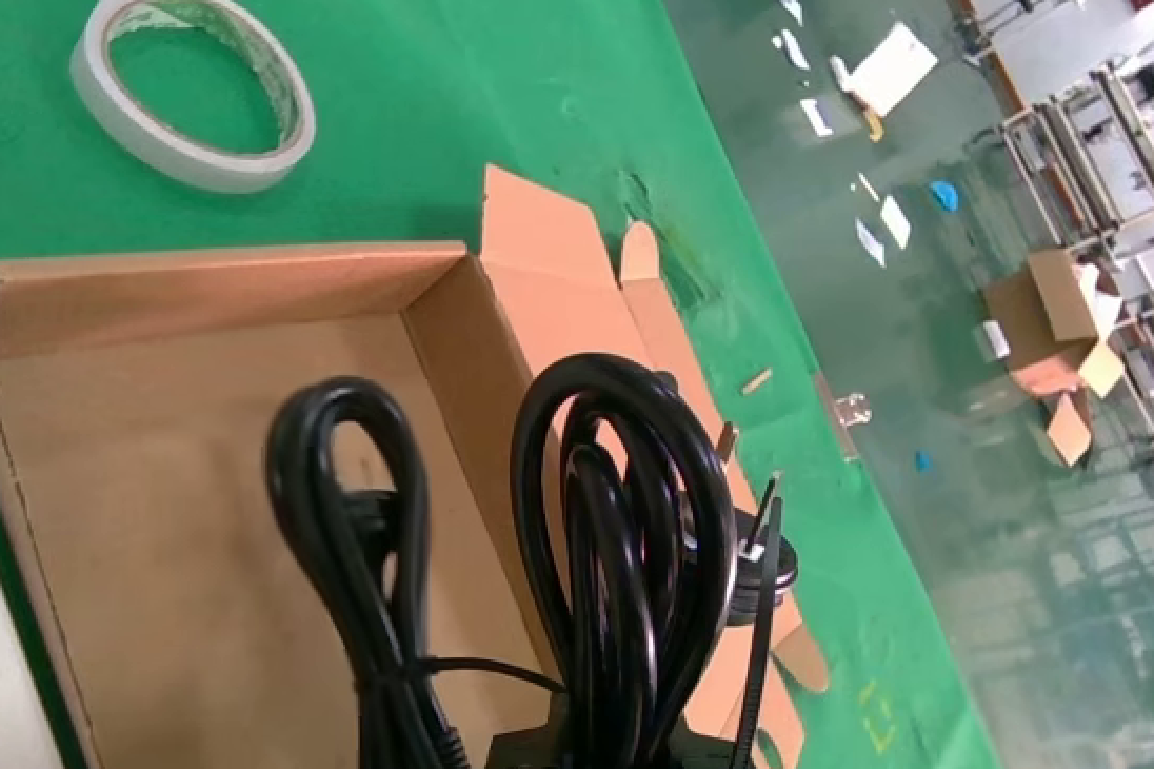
max dimension of the box at (1056, 308) - 67 cm
range to the box at (1056, 308) - 369 cm
